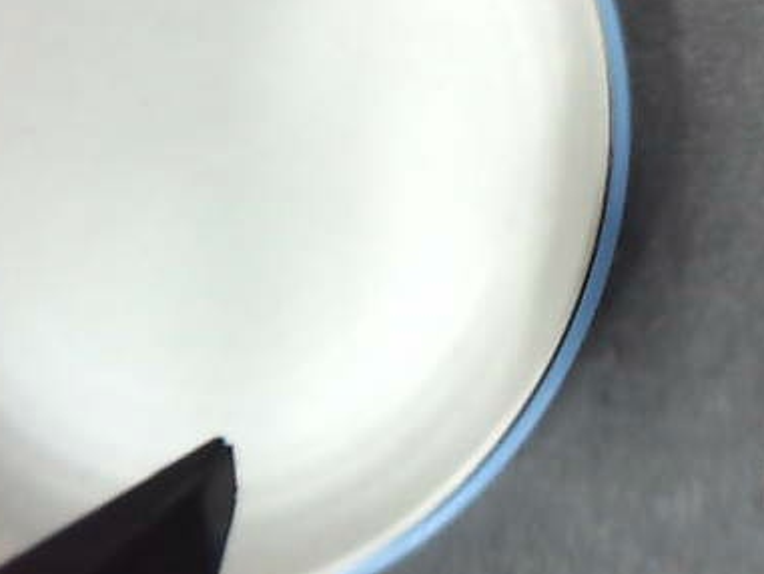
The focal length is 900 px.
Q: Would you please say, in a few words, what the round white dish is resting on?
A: On a grey surface
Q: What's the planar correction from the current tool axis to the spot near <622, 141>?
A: 0.9 in right, 1.0 in up
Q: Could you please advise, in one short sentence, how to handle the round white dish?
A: Grip it gently but firmly and keep it level as you lift it.
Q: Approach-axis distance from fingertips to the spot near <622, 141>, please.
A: About 2.9 in
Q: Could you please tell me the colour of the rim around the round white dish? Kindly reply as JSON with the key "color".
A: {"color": "blue"}
